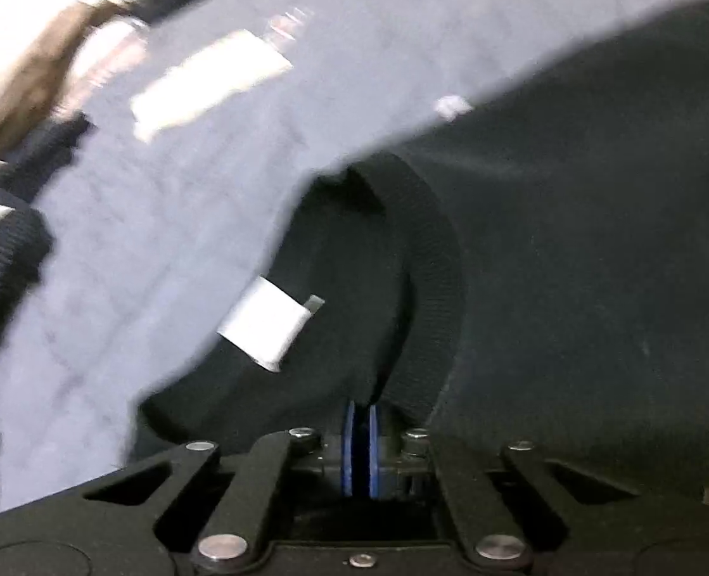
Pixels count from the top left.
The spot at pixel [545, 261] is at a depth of 183 millimetres.
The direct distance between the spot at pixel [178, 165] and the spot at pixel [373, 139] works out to 201 millimetres.
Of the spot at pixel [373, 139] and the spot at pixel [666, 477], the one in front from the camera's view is the spot at pixel [666, 477].
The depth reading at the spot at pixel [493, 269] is 190 millimetres.
